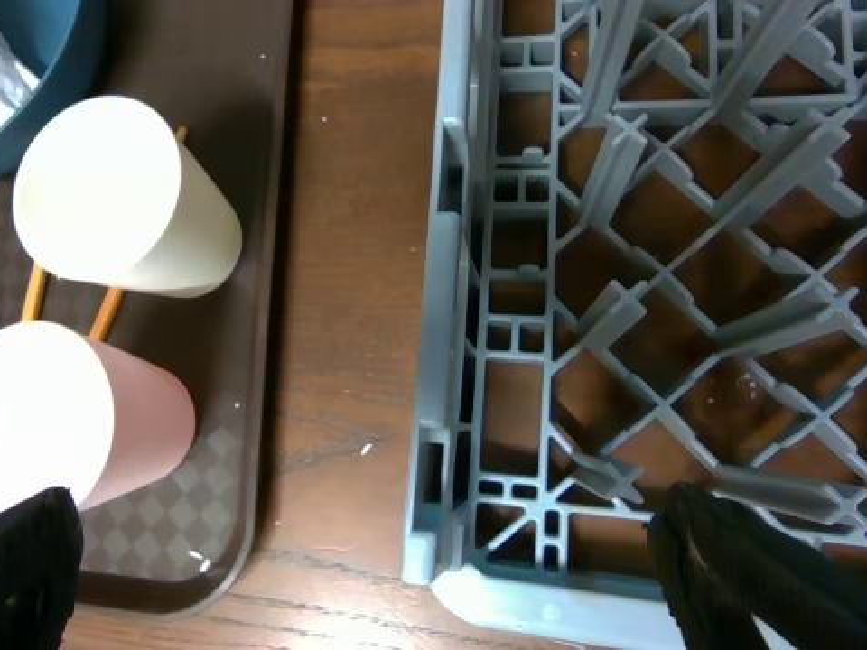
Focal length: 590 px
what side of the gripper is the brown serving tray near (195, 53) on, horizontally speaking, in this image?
left
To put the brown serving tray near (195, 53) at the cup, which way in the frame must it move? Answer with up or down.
down
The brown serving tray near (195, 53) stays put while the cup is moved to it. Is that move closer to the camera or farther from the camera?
farther
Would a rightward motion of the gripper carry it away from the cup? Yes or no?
yes
